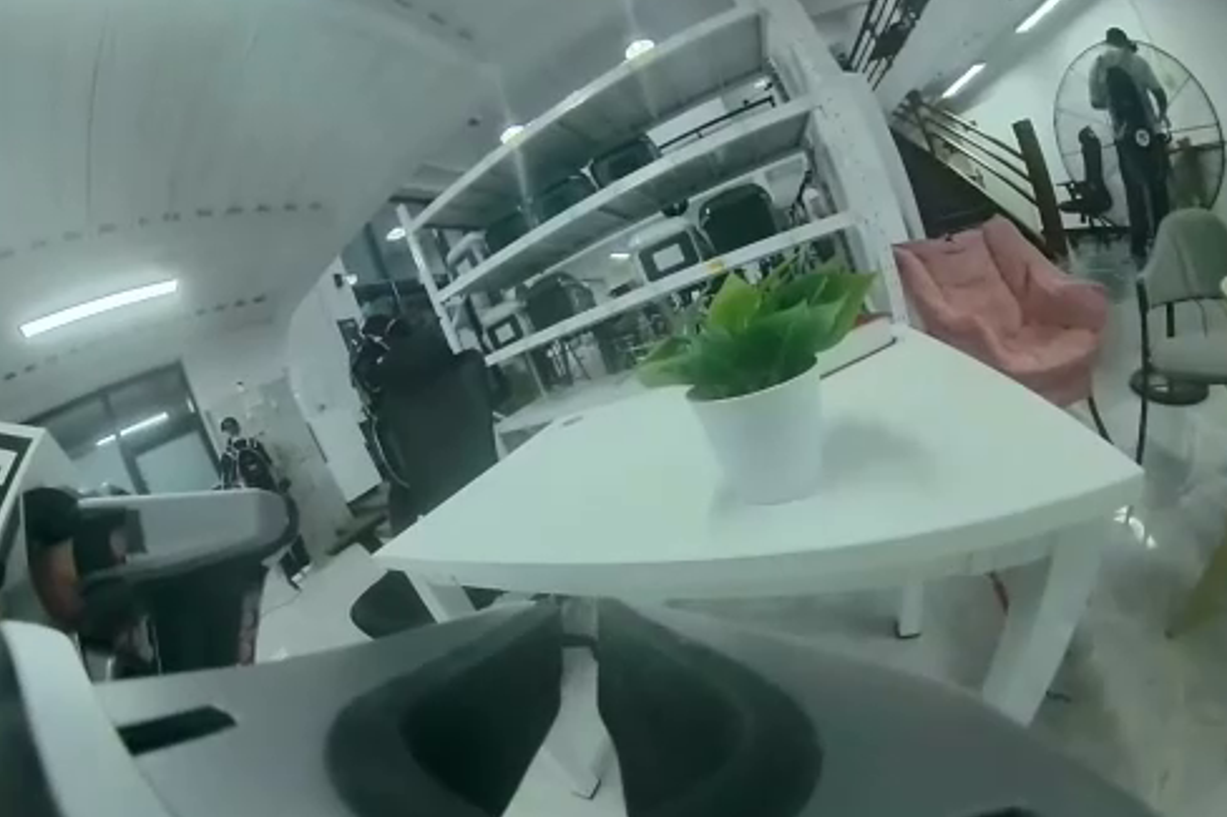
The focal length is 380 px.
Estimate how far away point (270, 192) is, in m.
2.045
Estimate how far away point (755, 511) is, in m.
0.277
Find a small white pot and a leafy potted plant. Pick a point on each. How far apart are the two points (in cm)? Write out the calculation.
Small white pot: at (763, 436), depth ≈ 24.9 cm
Leafy potted plant: at (745, 360), depth ≈ 25.7 cm
Gap in the image plane ≈ 5.5 cm
Depth gap = 25.7 - 24.9 = 0.8 cm
Distance = √(gap in the image plane² + depth gap²) = √(5.5² + 0.8²) = 5.6 cm
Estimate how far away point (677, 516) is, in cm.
31.9
